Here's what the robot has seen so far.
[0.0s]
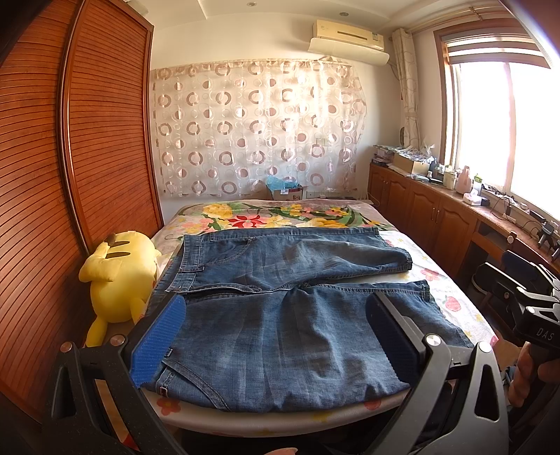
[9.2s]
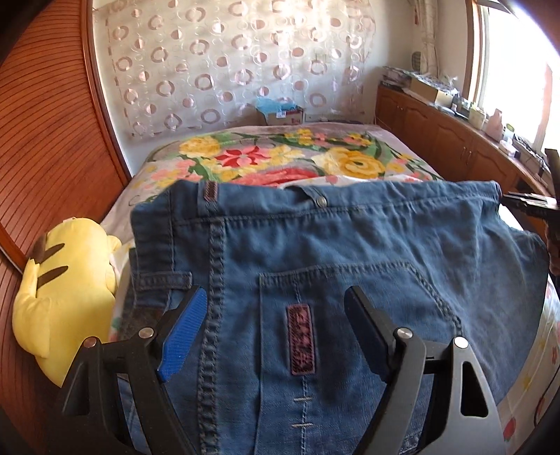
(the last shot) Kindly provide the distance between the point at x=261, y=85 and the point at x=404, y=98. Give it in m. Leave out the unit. 1.18
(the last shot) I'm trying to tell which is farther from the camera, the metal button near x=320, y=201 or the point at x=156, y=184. point at x=156, y=184
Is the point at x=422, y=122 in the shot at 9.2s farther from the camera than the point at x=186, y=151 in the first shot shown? no
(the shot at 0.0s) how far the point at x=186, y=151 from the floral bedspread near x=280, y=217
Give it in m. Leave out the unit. 1.31
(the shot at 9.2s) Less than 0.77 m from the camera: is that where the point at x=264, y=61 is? no
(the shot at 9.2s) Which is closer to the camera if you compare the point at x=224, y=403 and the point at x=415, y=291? point at x=224, y=403
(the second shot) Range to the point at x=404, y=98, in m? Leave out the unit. 1.27
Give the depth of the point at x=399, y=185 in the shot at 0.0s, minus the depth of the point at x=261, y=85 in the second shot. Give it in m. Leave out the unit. 0.28
